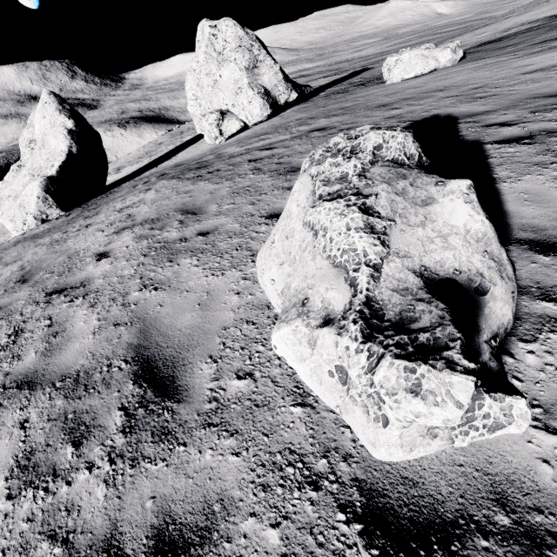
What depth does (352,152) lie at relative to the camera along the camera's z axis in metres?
2.70

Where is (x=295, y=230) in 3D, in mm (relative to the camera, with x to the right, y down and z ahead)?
(165, -469, 2703)

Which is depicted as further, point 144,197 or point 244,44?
point 244,44

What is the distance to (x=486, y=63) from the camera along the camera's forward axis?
1073cm

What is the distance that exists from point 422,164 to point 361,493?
277 centimetres

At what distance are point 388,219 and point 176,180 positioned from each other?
8.04 metres

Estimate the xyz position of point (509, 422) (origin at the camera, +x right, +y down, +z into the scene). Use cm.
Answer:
(120, 75, 145)

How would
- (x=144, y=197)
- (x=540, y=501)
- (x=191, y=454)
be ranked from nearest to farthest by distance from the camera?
(x=540, y=501) < (x=191, y=454) < (x=144, y=197)

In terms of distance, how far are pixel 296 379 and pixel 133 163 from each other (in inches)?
1519

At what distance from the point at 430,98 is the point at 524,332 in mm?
9186

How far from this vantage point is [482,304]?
5.83ft

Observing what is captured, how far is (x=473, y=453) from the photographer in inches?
65.2

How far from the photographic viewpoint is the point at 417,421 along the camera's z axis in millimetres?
1337

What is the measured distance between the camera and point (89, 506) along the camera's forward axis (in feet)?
6.44

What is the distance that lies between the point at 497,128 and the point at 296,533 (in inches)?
275

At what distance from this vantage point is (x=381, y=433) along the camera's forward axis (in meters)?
1.57

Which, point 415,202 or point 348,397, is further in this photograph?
point 415,202

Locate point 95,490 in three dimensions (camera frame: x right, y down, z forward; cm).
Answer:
(-134, 155, 204)

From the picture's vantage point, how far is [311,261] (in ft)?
7.68

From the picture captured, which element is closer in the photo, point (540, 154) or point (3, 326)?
point (540, 154)

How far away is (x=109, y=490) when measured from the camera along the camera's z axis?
201 centimetres

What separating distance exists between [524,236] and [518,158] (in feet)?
6.78

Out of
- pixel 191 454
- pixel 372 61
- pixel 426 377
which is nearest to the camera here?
pixel 426 377
